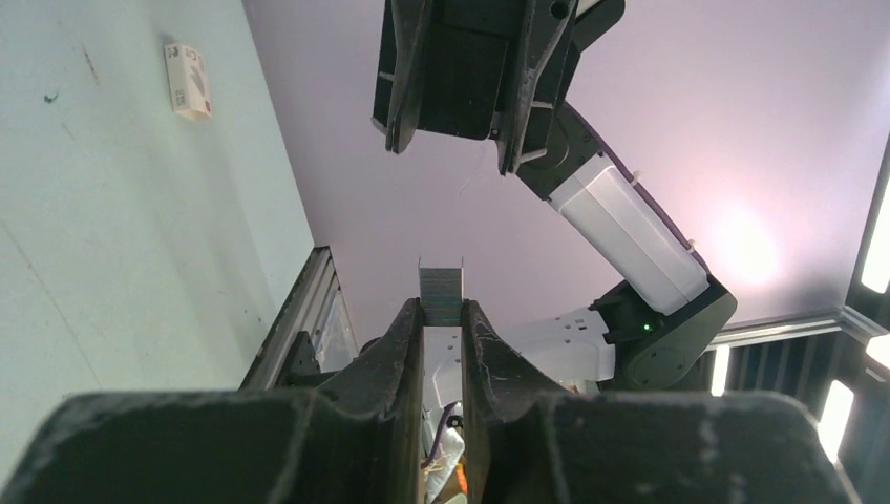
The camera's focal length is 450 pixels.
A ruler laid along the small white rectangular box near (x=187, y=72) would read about 59 millimetres.
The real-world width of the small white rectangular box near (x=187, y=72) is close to 29 millimetres.
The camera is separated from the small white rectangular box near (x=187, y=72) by 359 millimetres.
